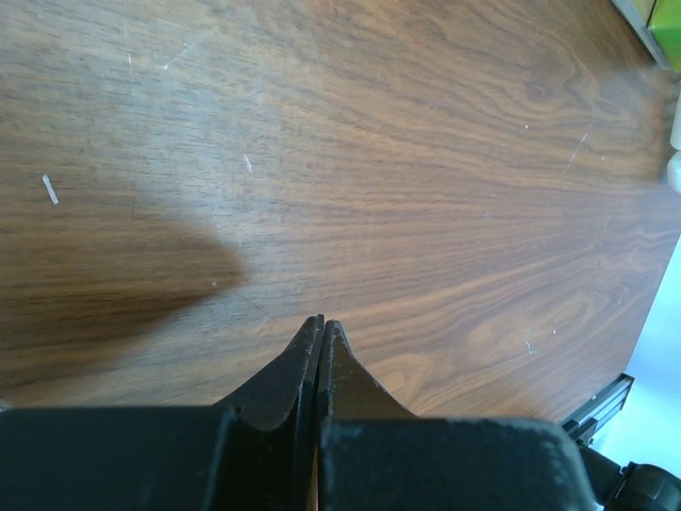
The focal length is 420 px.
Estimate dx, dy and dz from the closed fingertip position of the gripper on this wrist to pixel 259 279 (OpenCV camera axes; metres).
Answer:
(-0.028, -0.016, 0.020)

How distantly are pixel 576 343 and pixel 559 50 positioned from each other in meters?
0.355

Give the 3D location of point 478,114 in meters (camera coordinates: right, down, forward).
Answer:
(0.072, -0.080, 0.227)

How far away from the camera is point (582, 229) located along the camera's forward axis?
38.7 centimetres

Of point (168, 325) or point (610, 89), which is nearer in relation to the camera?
point (168, 325)

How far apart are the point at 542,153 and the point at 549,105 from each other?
3.2cm

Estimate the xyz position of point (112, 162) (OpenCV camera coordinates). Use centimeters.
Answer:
(-6.9, -2.8, 12.1)

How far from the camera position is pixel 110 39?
0.366 feet

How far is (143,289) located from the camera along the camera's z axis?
0.139 meters

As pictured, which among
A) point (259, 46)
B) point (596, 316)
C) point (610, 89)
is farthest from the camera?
point (596, 316)

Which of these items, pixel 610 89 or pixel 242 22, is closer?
pixel 242 22

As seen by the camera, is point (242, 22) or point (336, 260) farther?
point (336, 260)

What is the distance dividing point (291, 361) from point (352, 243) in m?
0.102

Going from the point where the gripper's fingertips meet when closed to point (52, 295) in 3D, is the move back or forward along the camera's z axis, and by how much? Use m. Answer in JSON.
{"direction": "back", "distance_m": 0.026}

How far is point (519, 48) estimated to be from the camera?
0.233m

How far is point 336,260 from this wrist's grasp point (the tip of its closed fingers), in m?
0.051

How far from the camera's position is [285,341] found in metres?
0.188

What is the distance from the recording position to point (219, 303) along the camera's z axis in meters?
0.160

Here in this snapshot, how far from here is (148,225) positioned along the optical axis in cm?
13.4

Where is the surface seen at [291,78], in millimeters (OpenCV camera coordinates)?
(-20, -65, 149)

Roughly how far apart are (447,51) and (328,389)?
17.6cm

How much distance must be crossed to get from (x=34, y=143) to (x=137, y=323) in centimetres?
6.3

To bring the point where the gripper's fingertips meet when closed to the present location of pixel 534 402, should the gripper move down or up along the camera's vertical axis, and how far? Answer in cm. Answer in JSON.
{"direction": "down", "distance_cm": 13.7}

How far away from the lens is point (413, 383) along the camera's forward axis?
0.899 ft

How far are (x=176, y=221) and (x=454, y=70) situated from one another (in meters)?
0.152

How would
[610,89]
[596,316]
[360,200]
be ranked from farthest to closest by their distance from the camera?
[596,316] > [610,89] > [360,200]

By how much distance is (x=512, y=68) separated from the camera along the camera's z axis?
23.4 cm
